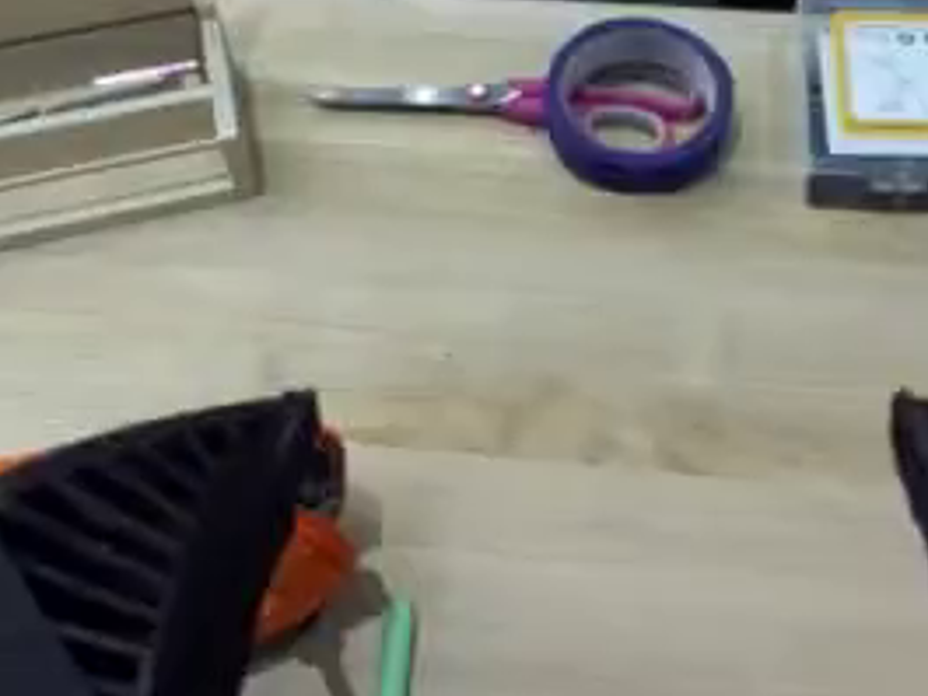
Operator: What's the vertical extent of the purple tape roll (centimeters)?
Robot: ~3.6 centimeters
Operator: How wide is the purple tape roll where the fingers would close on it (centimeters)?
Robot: ~9.6 centimeters
